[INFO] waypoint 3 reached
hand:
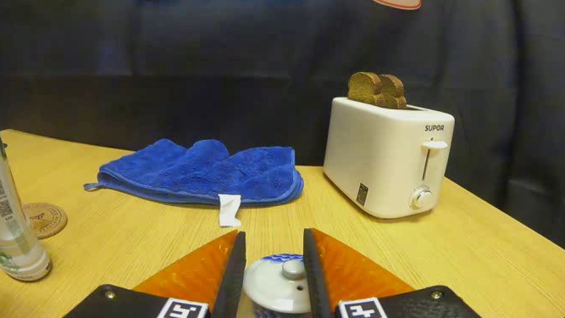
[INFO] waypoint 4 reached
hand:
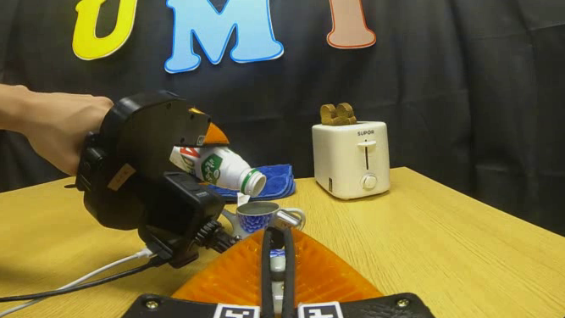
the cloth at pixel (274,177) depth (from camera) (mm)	617
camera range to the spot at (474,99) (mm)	545
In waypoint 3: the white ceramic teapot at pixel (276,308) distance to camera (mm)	102
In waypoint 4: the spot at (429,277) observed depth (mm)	212
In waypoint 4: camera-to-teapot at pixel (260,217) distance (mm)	328
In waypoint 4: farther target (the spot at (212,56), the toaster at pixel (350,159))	spot at (212,56)
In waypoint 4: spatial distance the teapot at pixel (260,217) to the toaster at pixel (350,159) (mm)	239
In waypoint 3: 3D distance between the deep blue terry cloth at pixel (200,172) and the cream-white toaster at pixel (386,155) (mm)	247
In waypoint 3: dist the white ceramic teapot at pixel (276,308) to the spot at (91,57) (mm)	597
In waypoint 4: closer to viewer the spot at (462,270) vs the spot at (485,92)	spot at (462,270)
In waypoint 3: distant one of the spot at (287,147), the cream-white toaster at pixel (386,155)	spot at (287,147)
